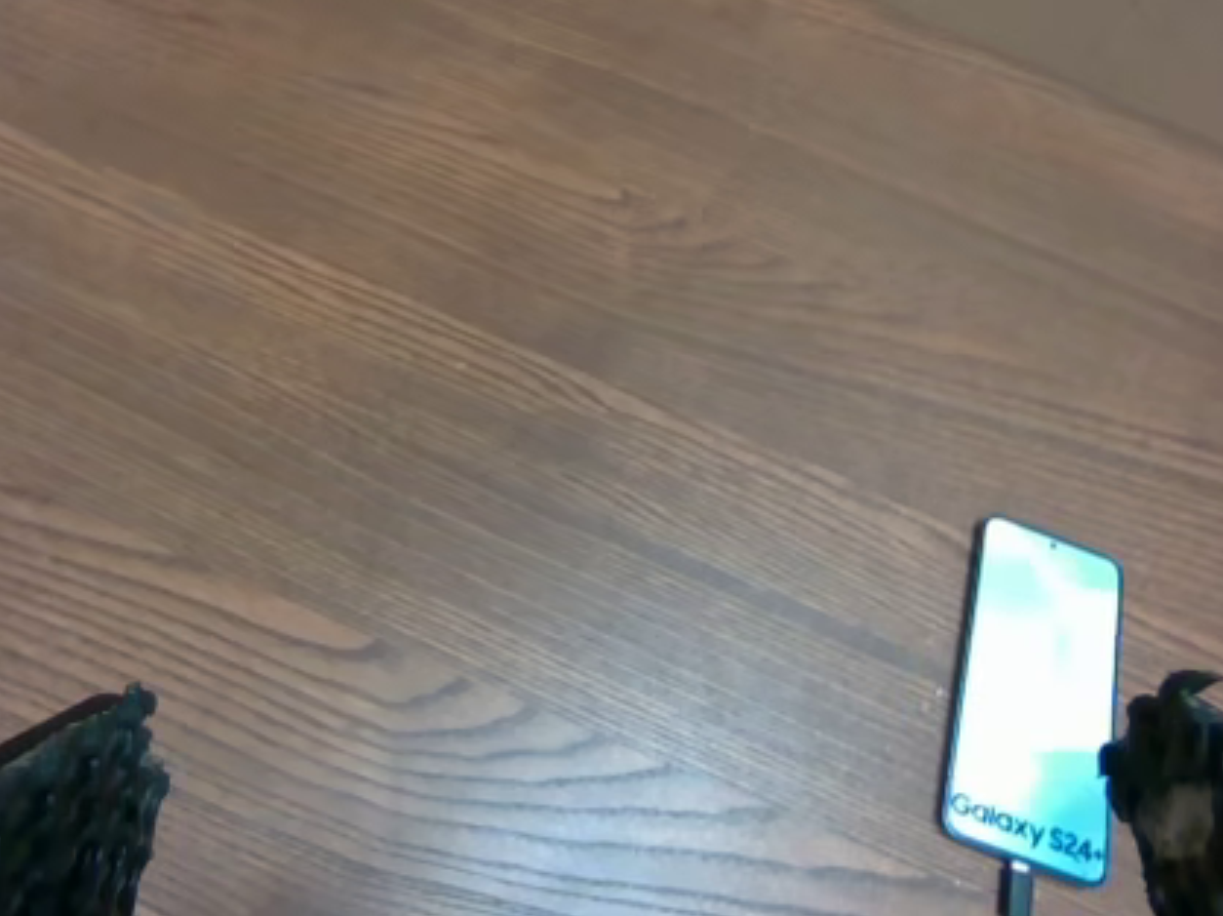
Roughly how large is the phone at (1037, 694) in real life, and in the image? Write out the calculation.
Real size: about 15.4 cm
Edge pixels: (1022, 861), (1052, 538)
Size in the image = sqrt((1052 - 1022)^2 + (861 - 538)^2) = 324 px
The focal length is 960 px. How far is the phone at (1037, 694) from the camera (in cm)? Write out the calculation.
Distance from the camera = focal length * real size / size in the image = 960 * 15.4 / 324 = 45.6 cm
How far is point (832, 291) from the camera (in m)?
0.537
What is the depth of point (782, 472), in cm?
47.6
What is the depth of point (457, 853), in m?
0.369
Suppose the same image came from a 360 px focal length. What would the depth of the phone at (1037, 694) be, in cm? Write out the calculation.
Distance from the camera = focal length * real size / size in the image = 360 * 15.4 / 324 = 17.1 cm
